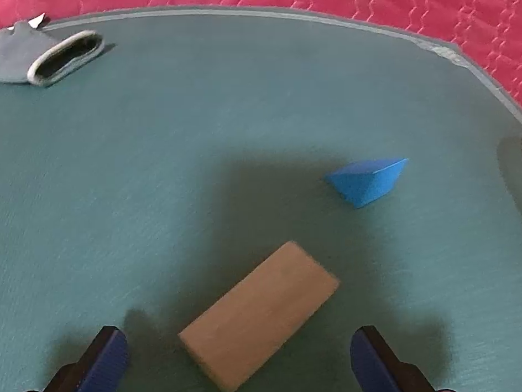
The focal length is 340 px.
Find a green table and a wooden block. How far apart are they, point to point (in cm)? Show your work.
Green table: at (28, 207), depth ~ 15.5 cm
Wooden block: at (259, 314), depth ~ 11.8 cm
Offset in the image plane ~ 12.7 cm
Depth offset = 15.5 - 11.8 = 3.7 cm
Total distance = sqrt(offset in the image plane**2 + depth offset**2) = sqrt(12.7**2 + 3.7**2) = 13.2 cm
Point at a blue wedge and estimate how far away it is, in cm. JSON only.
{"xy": [366, 181], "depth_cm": 15.8}
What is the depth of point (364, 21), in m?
0.41
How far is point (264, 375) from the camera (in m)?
0.12
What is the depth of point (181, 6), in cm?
36.7
